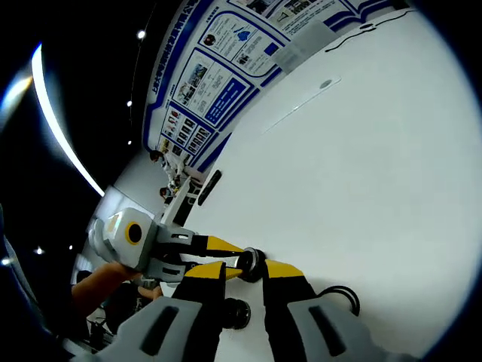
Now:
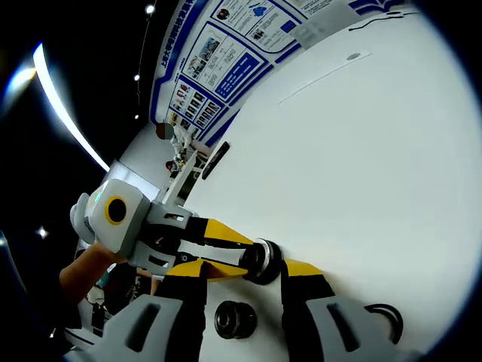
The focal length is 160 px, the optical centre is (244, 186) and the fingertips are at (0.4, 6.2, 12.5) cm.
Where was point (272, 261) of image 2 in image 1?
[258, 264]
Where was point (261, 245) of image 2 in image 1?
[250, 252]
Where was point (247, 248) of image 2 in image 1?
[240, 255]
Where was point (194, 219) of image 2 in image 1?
[197, 236]
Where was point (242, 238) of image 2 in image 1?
[235, 248]
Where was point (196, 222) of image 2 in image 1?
[198, 239]
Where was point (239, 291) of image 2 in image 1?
[235, 288]
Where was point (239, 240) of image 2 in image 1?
[233, 250]
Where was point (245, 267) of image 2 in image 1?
[240, 268]
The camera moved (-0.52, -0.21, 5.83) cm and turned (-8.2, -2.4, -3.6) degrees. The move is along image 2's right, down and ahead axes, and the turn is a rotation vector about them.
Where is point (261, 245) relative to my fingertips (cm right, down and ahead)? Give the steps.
Same point in image 1: (250, 252)
Lens distortion: too large to triangulate
Depth by eye: about 13.4 cm
Right of the camera: about 1.5 cm
Down from the camera: about 5.2 cm
From the fingertips = (right, down, depth) - fingertips = (1.5, 5.2, 13.4) - (0.4, 6.2, 12.5) = (1.1, -1.0, 0.9) cm
Would closing now pinch that exact spot? maybe
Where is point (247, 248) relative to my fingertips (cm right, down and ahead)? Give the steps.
Same point in image 1: (240, 255)
Lens distortion: small
With the camera's turn undone = (240, 255) rotated by (8.2, 2.4, 3.6) degrees = (243, 229)
Disparity in y = 229 - 248 = -19 px
Pixels from centre = 229 - 186 = 43 px
Depth = (focal length * move down - pixels from centre * move ahead) / disparity = (160 * (-0.21) - 43 * 5.83) / (-19) = (-33.6 - 250.69) / (-19) = -284.29 / (-19) = 15.0 cm
Right of the camera: about 0.3 cm
Down from the camera: about 6.1 cm
From the fingertips = (right, down, depth) - fingertips = (0.3, 6.1, 15.0) - (0.4, 6.2, 12.5) = (-0.1, -0.1, 2.5) cm
Would closing now pinch that exact spot? no
